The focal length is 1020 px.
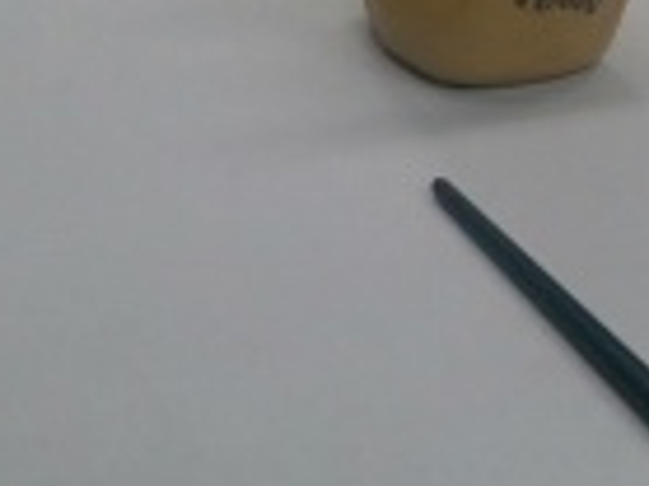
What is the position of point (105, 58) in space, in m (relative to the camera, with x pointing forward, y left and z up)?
(0.307, 0.066, 0.056)

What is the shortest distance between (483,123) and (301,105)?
0.176 feet

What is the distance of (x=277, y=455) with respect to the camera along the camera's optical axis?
191 millimetres

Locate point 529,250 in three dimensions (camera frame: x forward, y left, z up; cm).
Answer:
(25.0, -5.1, -0.2)

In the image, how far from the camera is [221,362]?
0.687 feet

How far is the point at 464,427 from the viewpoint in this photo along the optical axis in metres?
0.201

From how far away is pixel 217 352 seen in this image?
211mm

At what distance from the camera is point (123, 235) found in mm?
239

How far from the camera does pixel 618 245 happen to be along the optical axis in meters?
0.255

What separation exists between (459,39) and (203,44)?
0.081 metres

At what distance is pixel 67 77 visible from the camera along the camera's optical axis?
29.5cm

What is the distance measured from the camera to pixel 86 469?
185 mm

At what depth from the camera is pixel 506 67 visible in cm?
30.5

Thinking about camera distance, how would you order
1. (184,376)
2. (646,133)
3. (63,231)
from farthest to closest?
(646,133), (63,231), (184,376)

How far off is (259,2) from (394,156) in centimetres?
10.0

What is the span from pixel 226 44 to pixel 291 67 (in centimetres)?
2.5

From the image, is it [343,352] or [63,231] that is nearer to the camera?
[343,352]

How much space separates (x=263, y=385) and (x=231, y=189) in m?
0.069

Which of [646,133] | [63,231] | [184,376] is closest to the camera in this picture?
[184,376]

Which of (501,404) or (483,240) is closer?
(501,404)

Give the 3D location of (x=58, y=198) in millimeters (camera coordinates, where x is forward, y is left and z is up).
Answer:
(248, 65, 11)

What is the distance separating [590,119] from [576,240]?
0.066m

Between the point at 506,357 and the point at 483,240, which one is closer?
the point at 506,357
